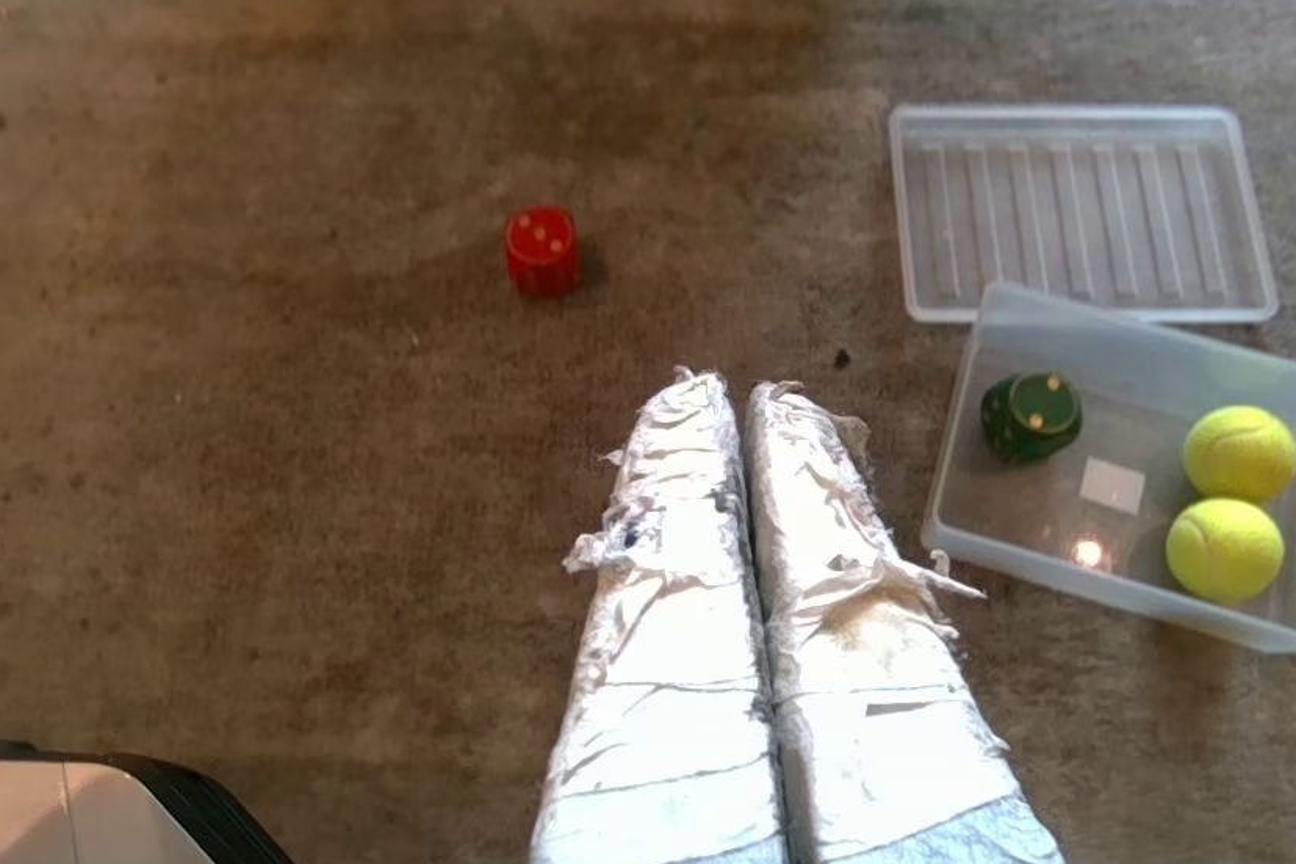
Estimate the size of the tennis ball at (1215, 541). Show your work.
True span ~ 6.6 cm
Edge pixels: (1184, 510), (1264, 589)
Apparent span = sqrt((1264 - 1184)**2 + (589 - 510)**2) = 112 px
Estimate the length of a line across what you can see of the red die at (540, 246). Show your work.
True span ~ 6.2 cm
Edge pixels: (537, 208), (546, 296)
Apparent span = sqrt((546 - 537)**2 + (296 - 208)**2) = 88 px
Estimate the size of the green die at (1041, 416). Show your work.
True span ~ 6.2 cm
Edge pixels: (982, 423), (1080, 412)
Apparent span = sqrt((1080 - 982)**2 + (423 - 412)**2) = 99 px
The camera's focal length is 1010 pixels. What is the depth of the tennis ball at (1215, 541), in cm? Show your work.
Distance from the camera = focal length * true span / apparent span = 1010 * 6.6 / 112 = 59.5 cm
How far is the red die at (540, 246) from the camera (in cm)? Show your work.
Distance from the camera = focal length * true span / apparent span = 1010 * 6.2 / 88 = 71.2 cm
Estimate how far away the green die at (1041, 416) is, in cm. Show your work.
Distance from the camera = focal length * true span / apparent span = 1010 * 6.2 / 99 = 63.3 cm
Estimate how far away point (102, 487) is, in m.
0.700
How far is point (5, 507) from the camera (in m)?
0.697
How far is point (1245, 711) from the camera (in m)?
0.644
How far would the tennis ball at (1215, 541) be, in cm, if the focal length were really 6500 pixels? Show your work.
Distance from the camera = focal length * true span / apparent span = 6500 * 6.6 / 112 = 383.0 cm
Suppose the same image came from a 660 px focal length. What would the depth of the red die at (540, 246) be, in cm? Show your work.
Distance from the camera = focal length * true span / apparent span = 660 * 6.2 / 88 = 46.5 cm
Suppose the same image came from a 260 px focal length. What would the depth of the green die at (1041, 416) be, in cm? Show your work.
Distance from the camera = focal length * true span / apparent span = 260 * 6.2 / 99 = 16.3 cm
